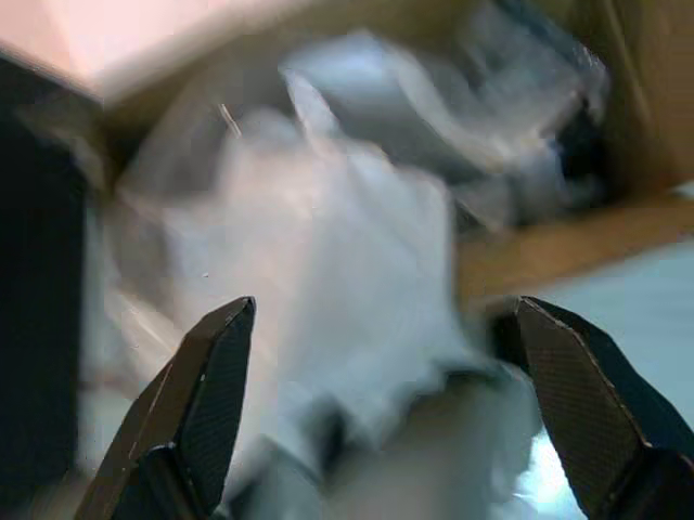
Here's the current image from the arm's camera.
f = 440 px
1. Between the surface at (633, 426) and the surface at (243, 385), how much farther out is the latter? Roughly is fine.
3 centimeters
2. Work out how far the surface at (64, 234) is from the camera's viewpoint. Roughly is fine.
81 centimeters
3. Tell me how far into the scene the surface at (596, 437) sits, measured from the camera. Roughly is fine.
7 centimeters
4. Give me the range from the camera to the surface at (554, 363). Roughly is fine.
9 centimeters
